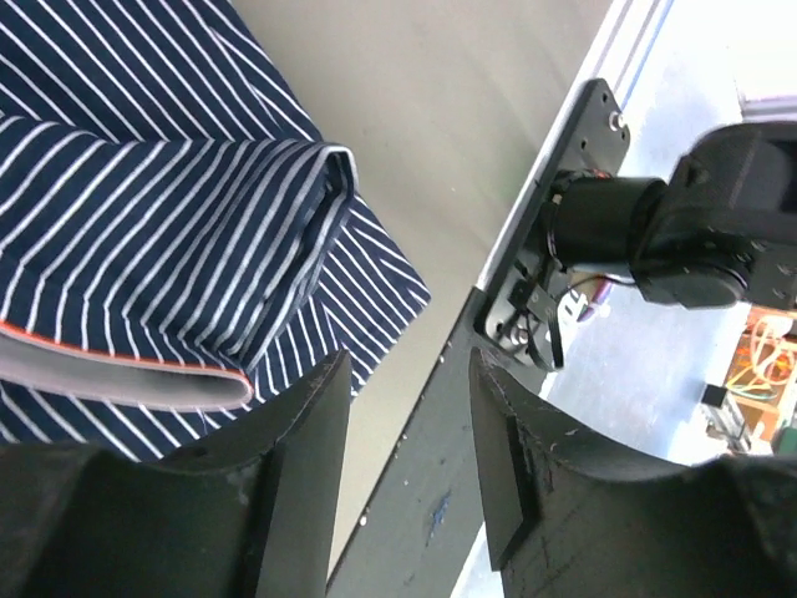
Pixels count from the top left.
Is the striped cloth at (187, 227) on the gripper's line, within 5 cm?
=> No.
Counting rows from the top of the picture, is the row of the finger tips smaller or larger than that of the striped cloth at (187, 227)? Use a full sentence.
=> The row number is larger for the finger tips.
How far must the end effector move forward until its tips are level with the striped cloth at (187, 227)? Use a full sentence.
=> Along where the gripper points, the separation between its tips and the striped cloth at (187, 227) is 4.3 cm.
